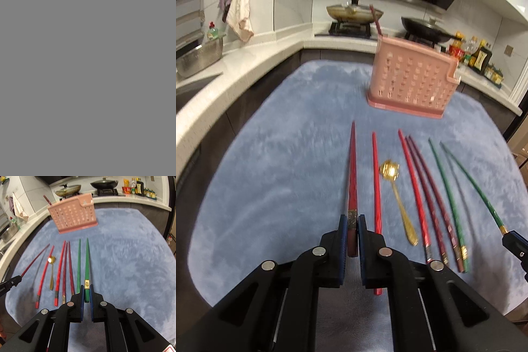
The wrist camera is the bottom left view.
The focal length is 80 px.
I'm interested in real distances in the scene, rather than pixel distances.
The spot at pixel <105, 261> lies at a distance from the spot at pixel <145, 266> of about 11.1 centimeters.
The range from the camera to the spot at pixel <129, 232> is 27.1 centimeters.
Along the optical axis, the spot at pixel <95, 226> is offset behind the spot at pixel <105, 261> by 11.8 centimeters.
